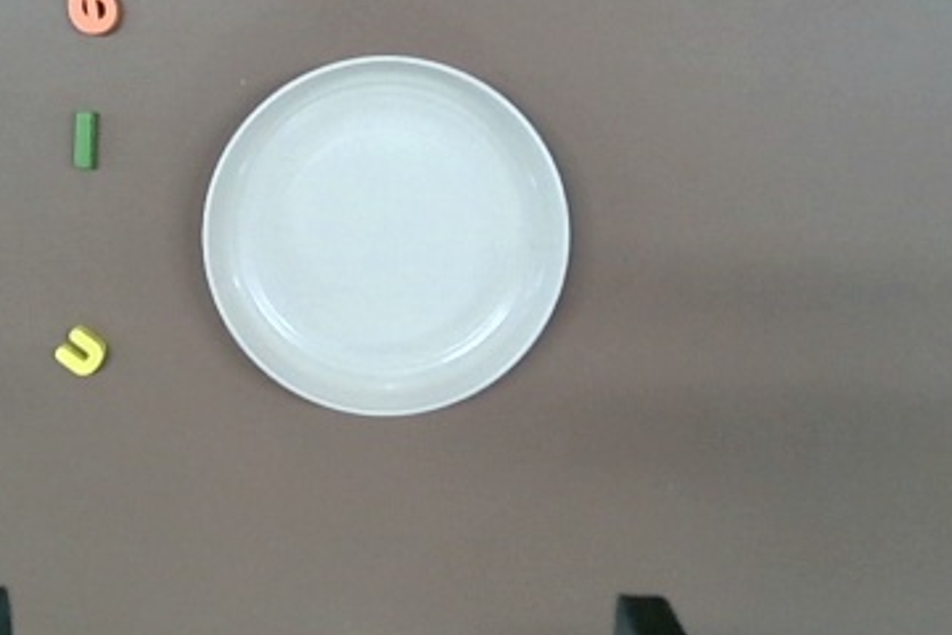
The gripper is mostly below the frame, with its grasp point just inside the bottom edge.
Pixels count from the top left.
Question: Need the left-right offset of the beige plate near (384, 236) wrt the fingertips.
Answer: 12 mm right

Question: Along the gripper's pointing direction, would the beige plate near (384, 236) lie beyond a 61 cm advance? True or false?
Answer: false

